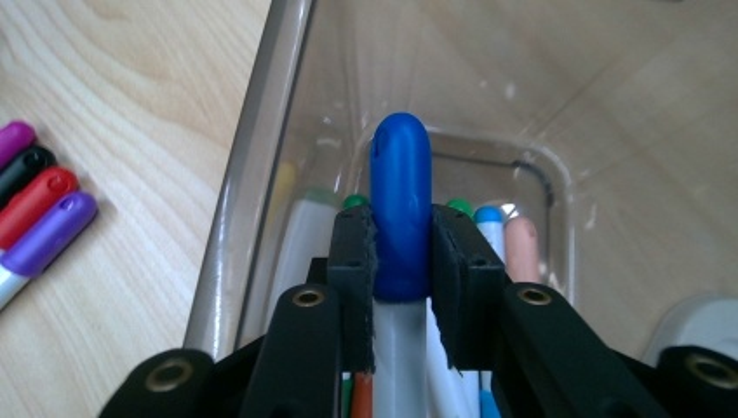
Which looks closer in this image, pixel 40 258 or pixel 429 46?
pixel 40 258

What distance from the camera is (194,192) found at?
208 millimetres

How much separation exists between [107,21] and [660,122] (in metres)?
0.348

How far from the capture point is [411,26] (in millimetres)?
241

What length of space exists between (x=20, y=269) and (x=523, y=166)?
266mm

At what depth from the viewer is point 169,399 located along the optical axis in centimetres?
5.1

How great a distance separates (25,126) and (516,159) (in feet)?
0.886

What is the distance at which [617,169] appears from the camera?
224 mm

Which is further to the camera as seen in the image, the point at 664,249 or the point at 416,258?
the point at 664,249

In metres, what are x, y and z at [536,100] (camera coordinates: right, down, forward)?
(0.104, -0.067, 0.232)

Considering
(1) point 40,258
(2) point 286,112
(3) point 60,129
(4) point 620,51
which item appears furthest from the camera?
(4) point 620,51

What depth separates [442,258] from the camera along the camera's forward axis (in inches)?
3.45

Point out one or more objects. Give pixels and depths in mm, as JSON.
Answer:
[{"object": "blue-capped marker", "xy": [399, 204], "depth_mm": 103}]

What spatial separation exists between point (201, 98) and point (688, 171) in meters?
0.295

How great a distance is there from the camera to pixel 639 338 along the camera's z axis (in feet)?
0.661

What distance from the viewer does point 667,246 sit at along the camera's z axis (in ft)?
0.704

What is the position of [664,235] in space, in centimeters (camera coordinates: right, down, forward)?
(17.0, 1.5, 21.6)

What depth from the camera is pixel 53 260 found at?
195 mm
